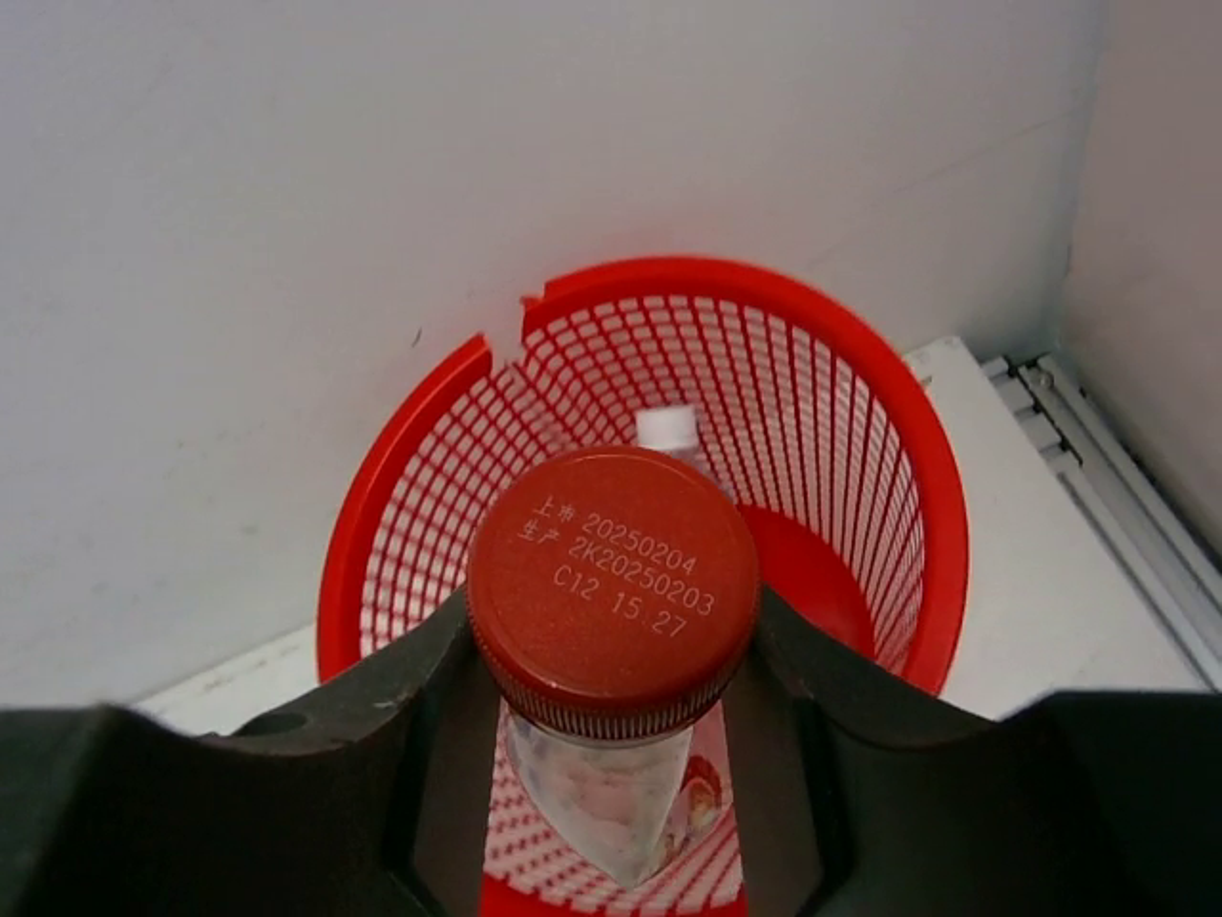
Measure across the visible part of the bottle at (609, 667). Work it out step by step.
Real size ≈ 3.5 cm
Opposite edges: (506, 697), (753, 626)
Size in the image = √((753 − 506)² + (697 − 626)²) = 257 px
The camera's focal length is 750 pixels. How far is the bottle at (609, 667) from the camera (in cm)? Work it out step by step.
Distance = focal length × real size / size in the image = 750 × 3.5 / 257 = 10.2 cm
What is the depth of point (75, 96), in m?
0.23
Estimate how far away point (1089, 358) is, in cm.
46.6
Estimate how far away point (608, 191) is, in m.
0.32
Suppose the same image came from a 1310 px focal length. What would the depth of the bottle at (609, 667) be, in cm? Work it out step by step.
Distance = focal length × real size / size in the image = 1310 × 3.5 / 257 = 17.8 cm
